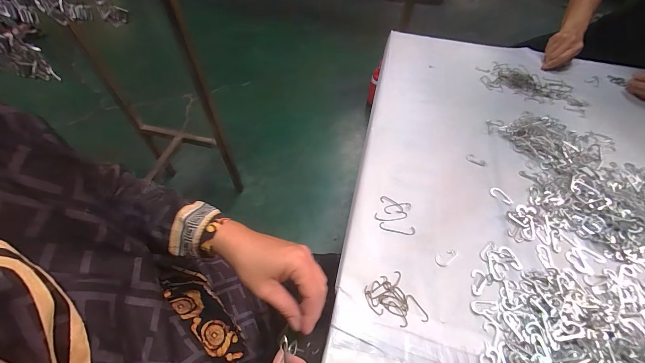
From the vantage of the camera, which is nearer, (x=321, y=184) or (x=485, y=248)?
(x=485, y=248)

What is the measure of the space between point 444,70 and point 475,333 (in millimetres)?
594

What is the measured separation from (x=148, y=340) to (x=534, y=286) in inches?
18.12

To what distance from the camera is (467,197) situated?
470 millimetres

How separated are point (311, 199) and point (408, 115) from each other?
3.037 feet

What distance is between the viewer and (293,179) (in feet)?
4.85

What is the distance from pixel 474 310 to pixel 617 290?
21.1 centimetres

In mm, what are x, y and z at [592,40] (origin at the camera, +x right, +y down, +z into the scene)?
(858, -449, 885)

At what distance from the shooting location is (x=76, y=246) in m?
0.20

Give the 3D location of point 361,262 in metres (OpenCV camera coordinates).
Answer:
(0.055, 0.115, 0.395)

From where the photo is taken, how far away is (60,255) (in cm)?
19.9

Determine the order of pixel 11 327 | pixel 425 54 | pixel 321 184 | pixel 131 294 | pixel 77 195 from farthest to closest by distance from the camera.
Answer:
pixel 321 184 → pixel 425 54 → pixel 131 294 → pixel 77 195 → pixel 11 327

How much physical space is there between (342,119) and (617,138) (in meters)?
1.32

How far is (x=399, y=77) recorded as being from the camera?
65.4 centimetres

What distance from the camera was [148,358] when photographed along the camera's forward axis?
231 mm

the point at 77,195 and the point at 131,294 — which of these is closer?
the point at 77,195

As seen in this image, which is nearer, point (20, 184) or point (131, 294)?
point (20, 184)

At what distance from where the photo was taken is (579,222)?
445mm

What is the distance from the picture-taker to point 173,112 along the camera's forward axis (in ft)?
5.79

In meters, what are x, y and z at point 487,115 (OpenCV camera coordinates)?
(0.356, -0.142, 0.601)

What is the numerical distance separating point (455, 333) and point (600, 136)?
537mm

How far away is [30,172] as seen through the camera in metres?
0.18

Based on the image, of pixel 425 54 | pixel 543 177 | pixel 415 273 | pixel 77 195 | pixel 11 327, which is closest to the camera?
pixel 11 327
